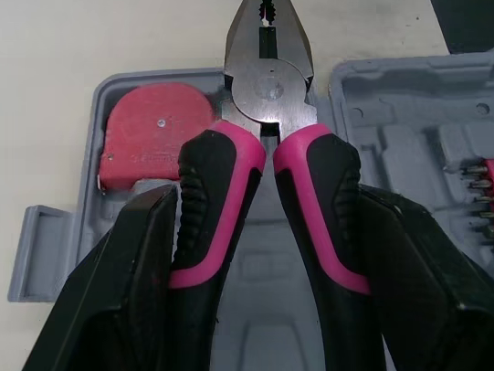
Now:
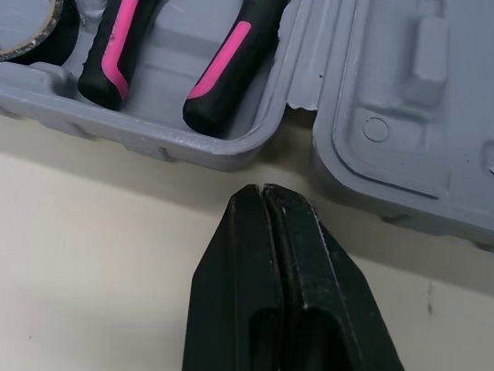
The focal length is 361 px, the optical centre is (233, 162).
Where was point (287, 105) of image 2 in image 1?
out of view
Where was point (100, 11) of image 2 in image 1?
out of view
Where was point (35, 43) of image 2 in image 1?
out of view
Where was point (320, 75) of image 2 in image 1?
out of view
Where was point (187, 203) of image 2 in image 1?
out of view
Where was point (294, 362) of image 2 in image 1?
out of view
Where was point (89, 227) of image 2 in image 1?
out of view
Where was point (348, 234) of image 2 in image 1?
out of view
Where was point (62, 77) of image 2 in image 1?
out of view
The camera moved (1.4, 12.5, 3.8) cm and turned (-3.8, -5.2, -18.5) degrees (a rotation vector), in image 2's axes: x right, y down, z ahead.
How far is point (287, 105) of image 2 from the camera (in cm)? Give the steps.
Same point in image 1: out of view, so can't triangulate
Depth by eye: about 9.1 cm
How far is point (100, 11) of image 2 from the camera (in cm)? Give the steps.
Same point in image 1: out of view, so can't triangulate
Depth by eye: about 11.3 cm
